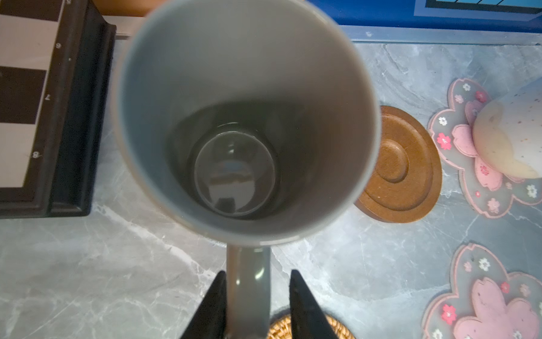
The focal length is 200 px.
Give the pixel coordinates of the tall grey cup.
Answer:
(246, 83)

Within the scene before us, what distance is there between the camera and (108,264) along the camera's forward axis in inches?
5.53

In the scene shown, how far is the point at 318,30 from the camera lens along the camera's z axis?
7.2 centimetres

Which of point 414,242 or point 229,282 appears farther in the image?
point 414,242

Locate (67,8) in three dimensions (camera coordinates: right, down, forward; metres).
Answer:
(-0.143, -0.106, 0.133)

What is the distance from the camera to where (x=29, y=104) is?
0.382 feet

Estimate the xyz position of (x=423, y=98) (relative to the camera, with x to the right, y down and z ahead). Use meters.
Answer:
(0.176, -0.077, 0.243)

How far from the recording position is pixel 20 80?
0.118 metres

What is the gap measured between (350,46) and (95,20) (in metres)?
0.201

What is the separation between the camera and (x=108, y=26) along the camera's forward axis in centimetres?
16.9

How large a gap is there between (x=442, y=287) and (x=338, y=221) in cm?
11.4

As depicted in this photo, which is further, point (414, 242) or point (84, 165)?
point (414, 242)

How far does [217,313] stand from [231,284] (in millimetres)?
14

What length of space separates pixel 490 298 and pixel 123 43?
40.9 cm

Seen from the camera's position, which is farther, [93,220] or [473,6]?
[473,6]

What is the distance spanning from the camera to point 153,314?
14.1cm

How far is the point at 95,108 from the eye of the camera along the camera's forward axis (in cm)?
15.2

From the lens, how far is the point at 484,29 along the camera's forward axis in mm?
321
